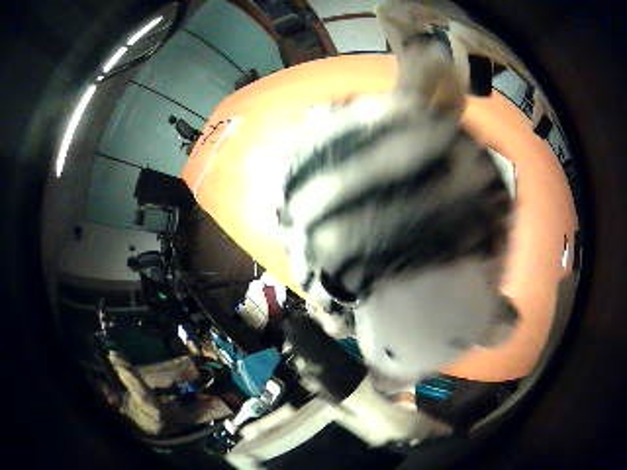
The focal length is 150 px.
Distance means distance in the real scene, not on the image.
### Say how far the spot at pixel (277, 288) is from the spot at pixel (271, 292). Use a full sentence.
The vector from the spot at pixel (277, 288) to the spot at pixel (271, 292) has a length of 2.2 inches.

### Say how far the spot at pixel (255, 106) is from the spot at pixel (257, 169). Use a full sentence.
The vector from the spot at pixel (255, 106) to the spot at pixel (257, 169) has a length of 25.6 inches.

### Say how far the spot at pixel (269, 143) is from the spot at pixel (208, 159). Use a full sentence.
The vector from the spot at pixel (269, 143) to the spot at pixel (208, 159) has a length of 30.5 inches.

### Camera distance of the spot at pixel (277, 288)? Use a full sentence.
In this image, the depth of the spot at pixel (277, 288) is roughly 43.3 inches.

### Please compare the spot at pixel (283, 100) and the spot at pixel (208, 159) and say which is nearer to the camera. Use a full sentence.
Of the spot at pixel (283, 100) and the spot at pixel (208, 159), the camera is closer to the spot at pixel (283, 100).

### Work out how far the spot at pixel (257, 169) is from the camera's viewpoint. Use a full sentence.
From where the picture was taken, the spot at pixel (257, 169) is about 27.5 inches away.

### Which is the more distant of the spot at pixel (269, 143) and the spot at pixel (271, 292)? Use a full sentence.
Between the spot at pixel (269, 143) and the spot at pixel (271, 292), the one lying at greater depth is the spot at pixel (271, 292).

